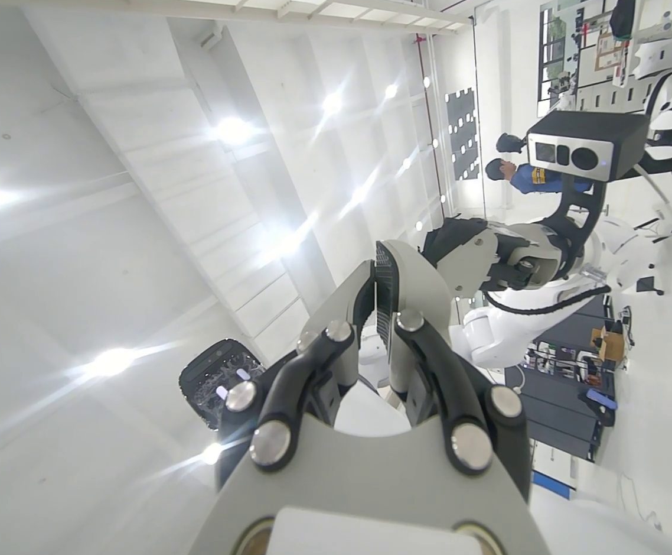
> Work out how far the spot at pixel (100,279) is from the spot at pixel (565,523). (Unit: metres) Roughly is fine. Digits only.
4.45
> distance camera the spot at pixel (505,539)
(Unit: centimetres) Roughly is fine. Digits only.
5
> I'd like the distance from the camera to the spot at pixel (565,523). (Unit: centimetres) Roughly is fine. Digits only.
27
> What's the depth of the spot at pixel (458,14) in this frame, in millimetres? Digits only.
5017
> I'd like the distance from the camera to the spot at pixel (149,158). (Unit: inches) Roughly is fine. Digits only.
139
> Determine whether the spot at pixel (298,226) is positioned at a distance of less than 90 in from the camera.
no
